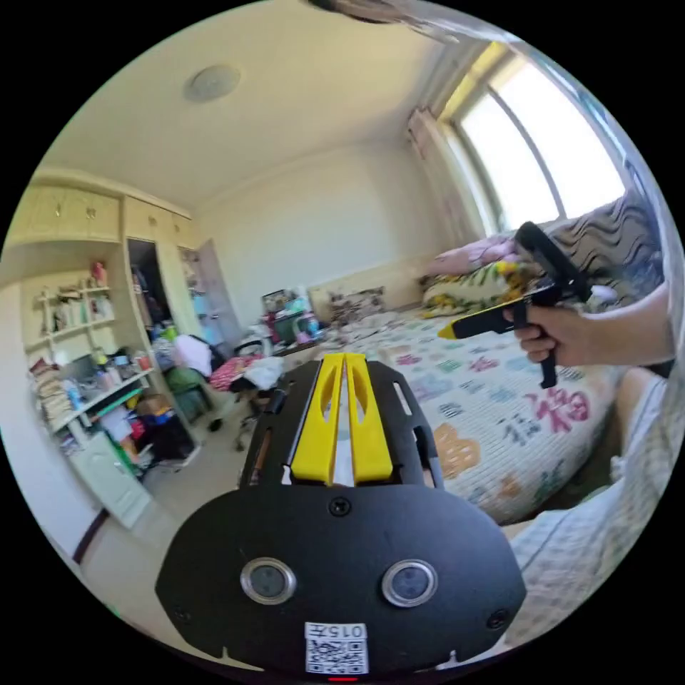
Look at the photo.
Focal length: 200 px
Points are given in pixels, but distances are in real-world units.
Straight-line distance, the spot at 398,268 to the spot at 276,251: 1369 mm.
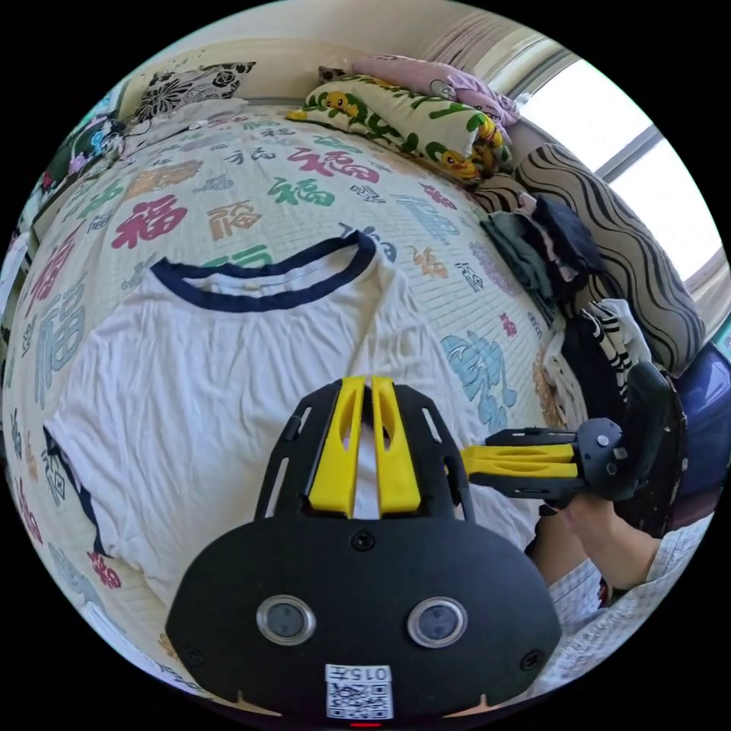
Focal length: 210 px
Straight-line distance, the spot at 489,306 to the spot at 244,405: 350 mm.
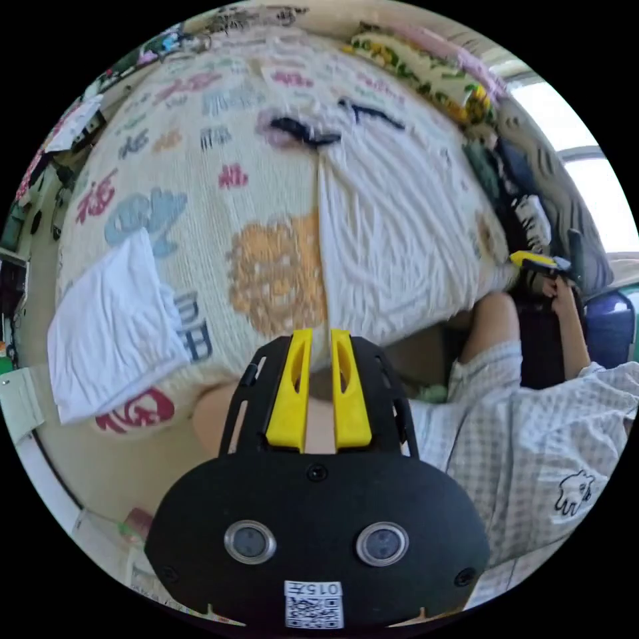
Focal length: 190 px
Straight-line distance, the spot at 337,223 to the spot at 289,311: 140 mm.
